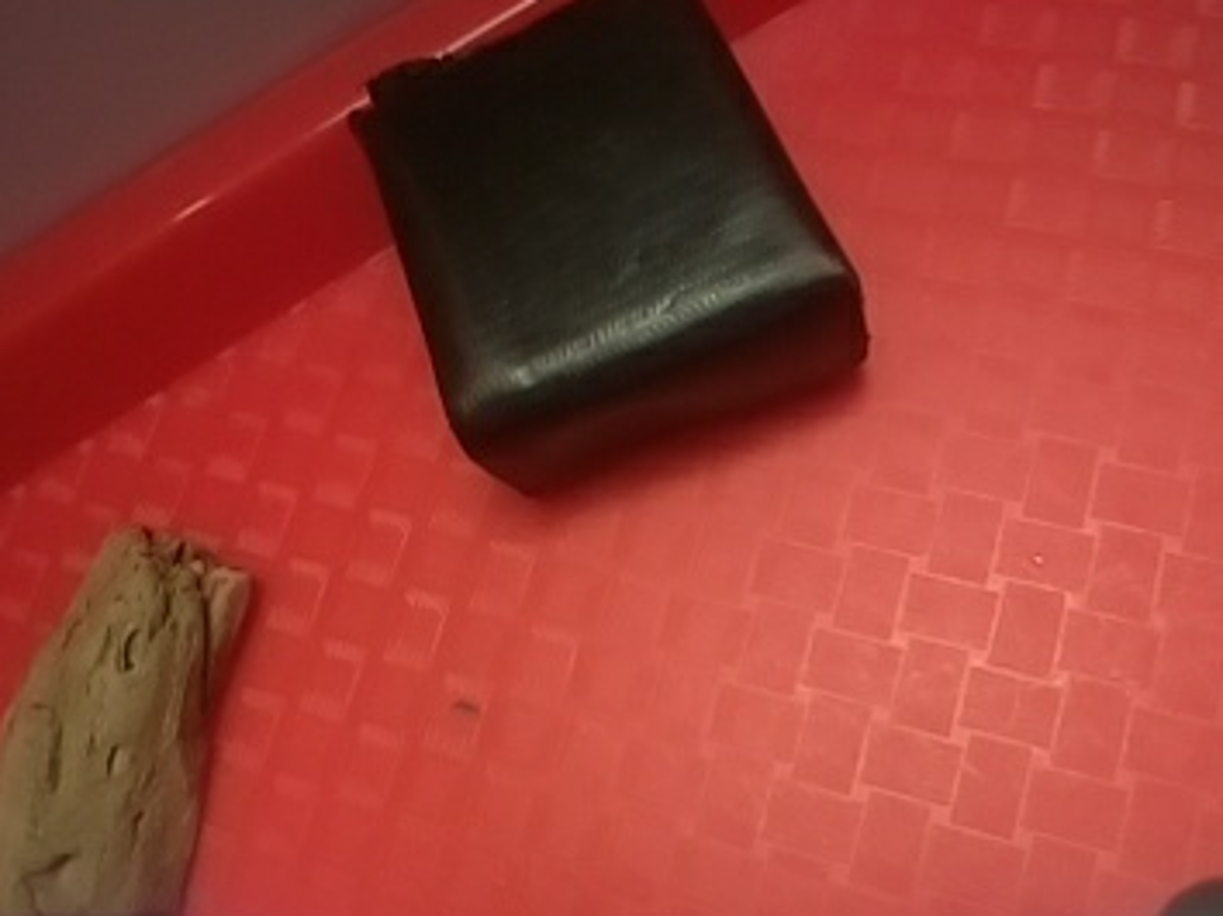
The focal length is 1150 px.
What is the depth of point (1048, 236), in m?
0.125
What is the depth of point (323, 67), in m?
0.138
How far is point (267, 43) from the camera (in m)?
0.135
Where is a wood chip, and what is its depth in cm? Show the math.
Pixel: (101, 737)
Edge pixels: (9, 708), (209, 765)
Size in pixels = √((209 - 9)² + (765 - 708)²) = 208 px
True size ≈ 2.5 cm
Distance from the camera = focal length · true size / size in pixels = 1150 · 2.5 / 208 = 13.8 cm
